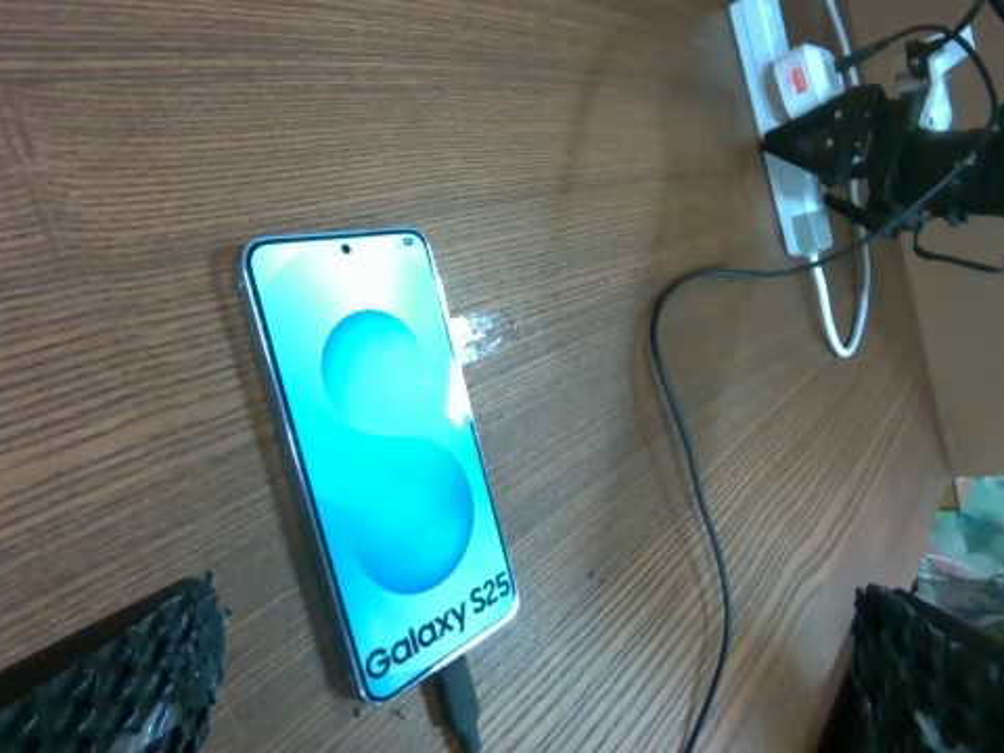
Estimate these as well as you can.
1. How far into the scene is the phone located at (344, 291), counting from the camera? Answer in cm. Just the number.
21.6
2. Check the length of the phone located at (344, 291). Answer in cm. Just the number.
14.5
